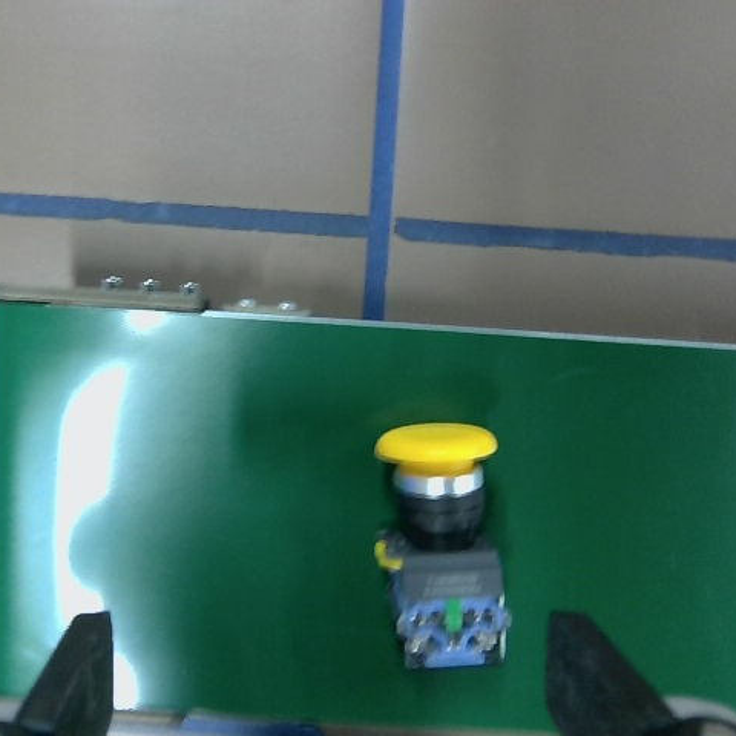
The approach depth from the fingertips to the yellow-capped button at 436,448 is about 9 cm.
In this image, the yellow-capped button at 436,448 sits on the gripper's right.
